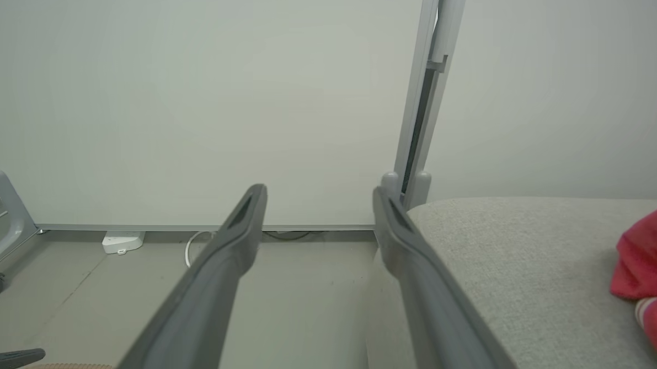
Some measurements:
Is the pale partition panel located at (192, 93) or pixel (560, 131) the nearer one?
Answer: The pale partition panel located at (192, 93).
Need the closer of pixel (78, 267) and pixel (395, 21) to the camera.
Answer: Pixel (395, 21).
Say the depth of pixel (365, 91). Measure in cm.
Answer: 54.1 centimeters.
Can you tell how far pixel (280, 167) is from the camera, in cm?
Answer: 61.8 centimeters.
Where along the depth axis is pixel (141, 210), counting from the camera, in cm?
Answer: 65.8 centimeters.
If I'm looking through this camera, how far away is pixel (313, 319), in cm?
Answer: 57.5 centimeters.
